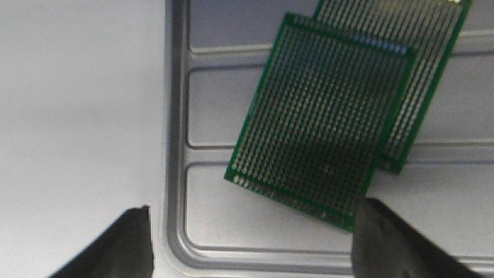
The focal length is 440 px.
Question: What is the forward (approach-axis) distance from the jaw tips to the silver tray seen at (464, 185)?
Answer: roughly 5.7 centimeters

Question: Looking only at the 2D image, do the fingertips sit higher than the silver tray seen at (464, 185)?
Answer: no

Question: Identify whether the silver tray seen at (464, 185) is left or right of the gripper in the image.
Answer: right

